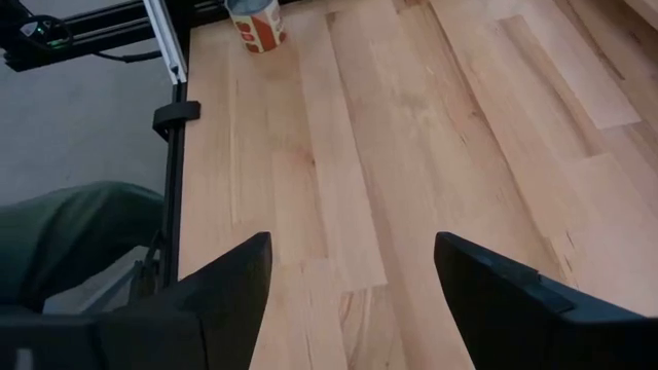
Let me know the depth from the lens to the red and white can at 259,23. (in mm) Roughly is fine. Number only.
412

